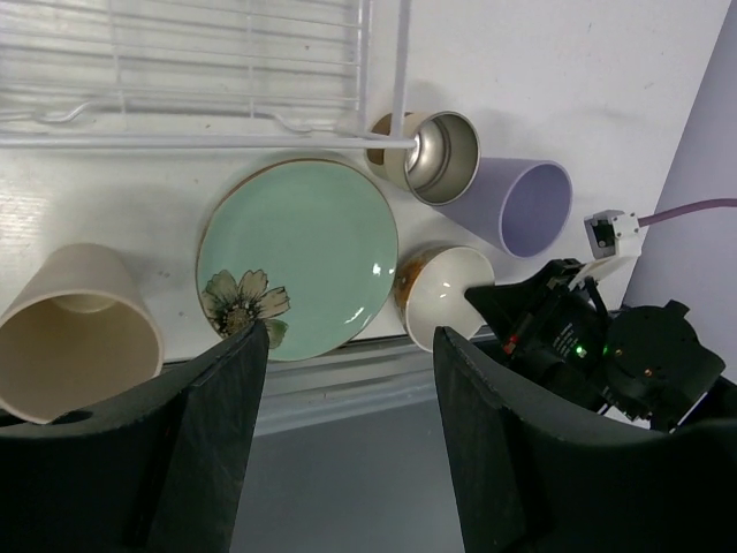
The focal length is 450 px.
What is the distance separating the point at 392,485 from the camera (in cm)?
62.9

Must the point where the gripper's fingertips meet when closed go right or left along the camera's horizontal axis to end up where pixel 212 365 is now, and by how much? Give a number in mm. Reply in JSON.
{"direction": "left", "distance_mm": 30}

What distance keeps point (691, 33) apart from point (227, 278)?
67.6 centimetres

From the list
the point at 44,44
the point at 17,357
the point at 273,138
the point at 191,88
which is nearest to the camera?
the point at 17,357

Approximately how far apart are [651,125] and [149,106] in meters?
0.639

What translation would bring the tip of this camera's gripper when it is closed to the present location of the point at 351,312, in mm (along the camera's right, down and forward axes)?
(-10, 17, 323)

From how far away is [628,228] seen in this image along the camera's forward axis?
38.2 centimetres

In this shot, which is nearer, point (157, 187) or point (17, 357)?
point (17, 357)

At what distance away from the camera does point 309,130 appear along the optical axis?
0.396 m

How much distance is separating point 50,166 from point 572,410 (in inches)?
14.48

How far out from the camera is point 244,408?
0.124 metres

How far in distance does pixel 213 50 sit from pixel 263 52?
38 millimetres

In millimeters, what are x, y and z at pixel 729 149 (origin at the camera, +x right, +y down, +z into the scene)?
(534, -192, 656)

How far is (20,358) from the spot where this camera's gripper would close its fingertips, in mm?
232

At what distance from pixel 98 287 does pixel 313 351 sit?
24.8cm

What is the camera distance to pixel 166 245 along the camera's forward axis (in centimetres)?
37.4

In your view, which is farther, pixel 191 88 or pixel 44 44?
pixel 191 88

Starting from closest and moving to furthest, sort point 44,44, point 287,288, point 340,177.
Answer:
point 44,44 → point 340,177 → point 287,288

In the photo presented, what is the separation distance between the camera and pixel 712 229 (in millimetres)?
682

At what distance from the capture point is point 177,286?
1.283ft

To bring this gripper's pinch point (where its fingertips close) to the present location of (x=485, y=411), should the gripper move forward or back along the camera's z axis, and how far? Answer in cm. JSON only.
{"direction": "back", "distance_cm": 6.1}

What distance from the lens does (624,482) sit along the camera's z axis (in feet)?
0.151

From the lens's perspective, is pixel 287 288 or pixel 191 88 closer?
pixel 191 88

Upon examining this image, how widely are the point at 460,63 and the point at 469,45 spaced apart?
0.064ft

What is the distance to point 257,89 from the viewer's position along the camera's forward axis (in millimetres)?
364

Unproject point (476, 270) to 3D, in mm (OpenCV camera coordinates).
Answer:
(122, -10, 504)

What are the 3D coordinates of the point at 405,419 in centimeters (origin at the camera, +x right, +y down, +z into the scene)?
(5.2, 18.5, 59.5)
